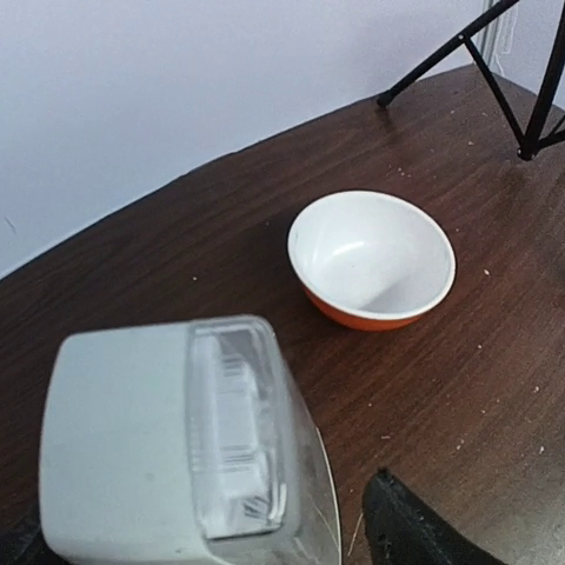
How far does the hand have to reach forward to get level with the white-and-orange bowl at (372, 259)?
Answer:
~217 millimeters.
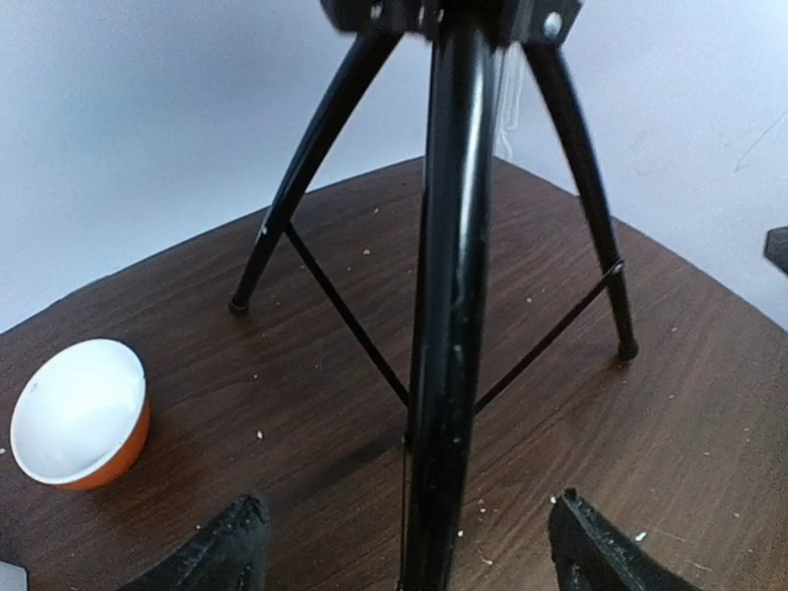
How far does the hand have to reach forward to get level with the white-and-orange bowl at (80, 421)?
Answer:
~115 millimeters.
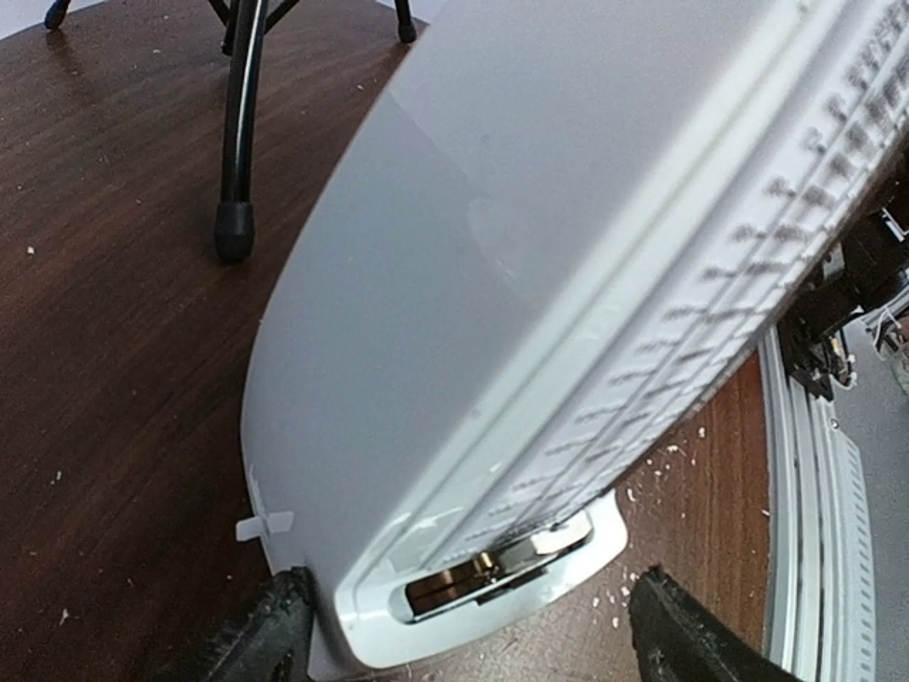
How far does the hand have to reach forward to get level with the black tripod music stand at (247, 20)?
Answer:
~133 millimeters.
